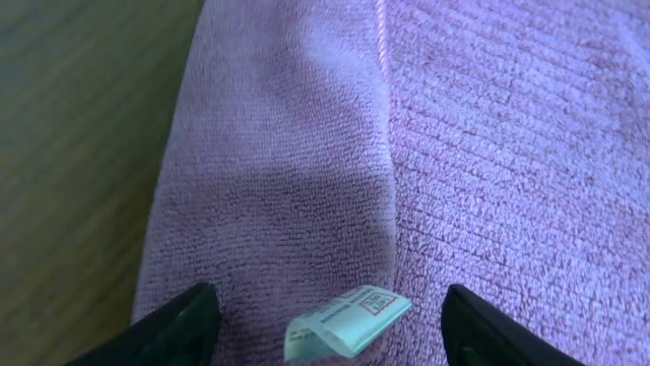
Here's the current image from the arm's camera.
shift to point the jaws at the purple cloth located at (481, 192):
6.2 centimetres to the right; 1.2 centimetres up.
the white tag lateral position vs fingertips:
0.3 centimetres to the right.
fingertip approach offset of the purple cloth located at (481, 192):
4.5 centimetres.
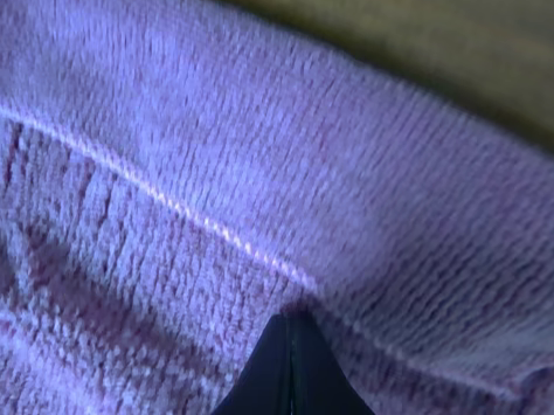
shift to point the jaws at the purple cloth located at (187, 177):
2.5 centimetres to the left; 3.7 centimetres up.
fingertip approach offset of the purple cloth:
1.8 centimetres.
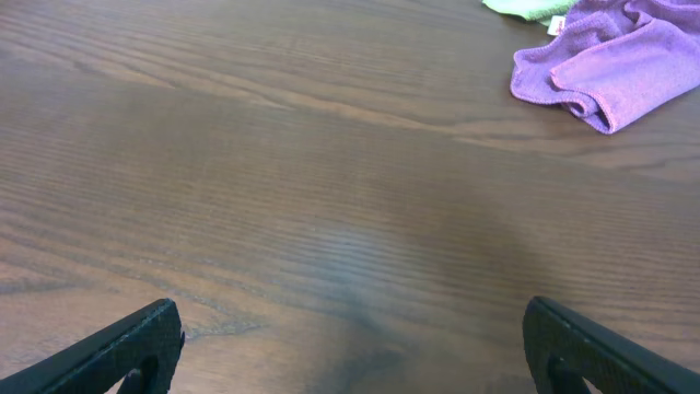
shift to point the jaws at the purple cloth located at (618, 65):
27.2 centimetres to the right; 4.4 centimetres up.
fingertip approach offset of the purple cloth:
30.7 centimetres.
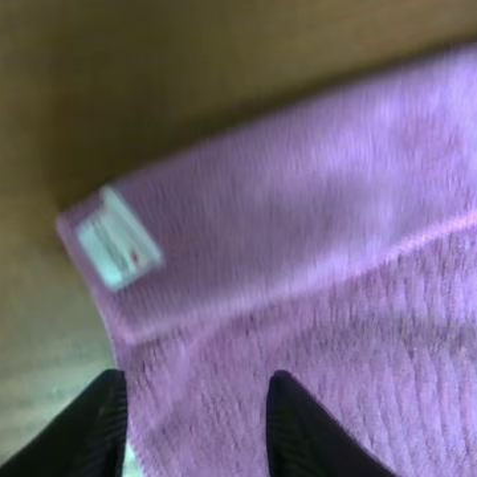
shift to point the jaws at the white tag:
2.6 centimetres to the left; 0.3 centimetres up.
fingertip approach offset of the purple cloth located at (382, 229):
8.2 centimetres.
